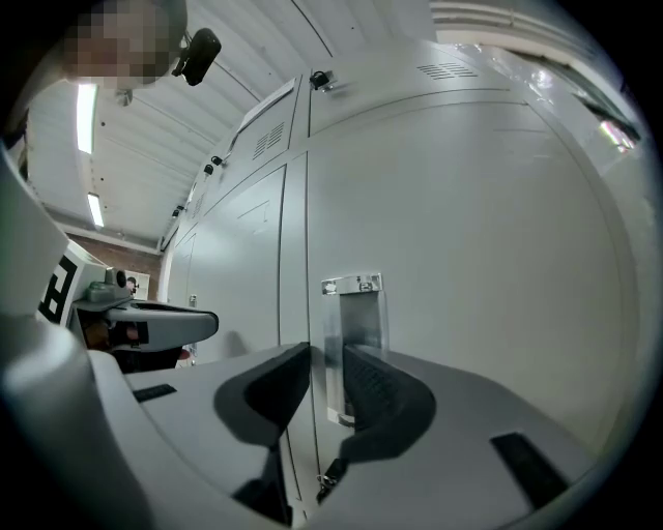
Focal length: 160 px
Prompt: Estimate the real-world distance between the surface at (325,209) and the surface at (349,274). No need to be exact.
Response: 6 cm.

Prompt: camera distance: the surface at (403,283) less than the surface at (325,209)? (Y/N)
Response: Y.

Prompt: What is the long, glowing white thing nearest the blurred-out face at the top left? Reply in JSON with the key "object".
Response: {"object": "ceiling light"}

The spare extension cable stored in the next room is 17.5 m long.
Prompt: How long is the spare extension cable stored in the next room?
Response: 17.5 m

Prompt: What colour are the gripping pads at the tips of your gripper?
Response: The gripping pads are black.

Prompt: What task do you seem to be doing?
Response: You seem to be gripping the handle of a cabinet door, probably to open or close it.

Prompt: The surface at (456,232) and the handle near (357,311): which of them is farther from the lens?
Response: The handle near (357,311).

